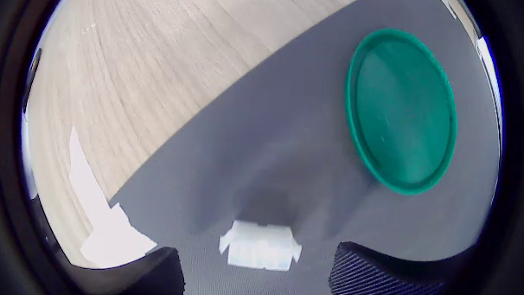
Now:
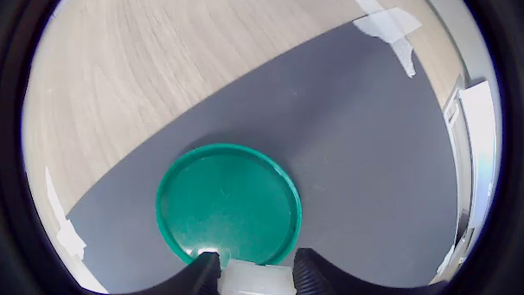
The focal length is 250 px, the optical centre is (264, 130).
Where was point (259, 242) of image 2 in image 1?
[438, 134]
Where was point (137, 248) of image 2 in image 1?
[299, 197]
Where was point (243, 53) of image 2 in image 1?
out of view
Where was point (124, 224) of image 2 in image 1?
[278, 155]
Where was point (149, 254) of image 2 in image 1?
[320, 201]
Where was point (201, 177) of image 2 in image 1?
[386, 61]
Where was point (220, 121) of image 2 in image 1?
[381, 15]
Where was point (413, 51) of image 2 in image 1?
[449, 3]
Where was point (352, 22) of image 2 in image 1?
out of view
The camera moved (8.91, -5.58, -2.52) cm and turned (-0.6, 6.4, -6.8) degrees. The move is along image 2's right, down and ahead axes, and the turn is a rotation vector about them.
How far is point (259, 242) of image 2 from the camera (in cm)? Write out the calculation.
Same point in image 1: (438, 134)
Lens distortion: too large to triangulate
Estimated depth: about 13.5 cm
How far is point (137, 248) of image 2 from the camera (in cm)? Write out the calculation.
Same point in image 1: (299, 197)
Lens distortion: too large to triangulate
Estimated depth: about 12.4 cm
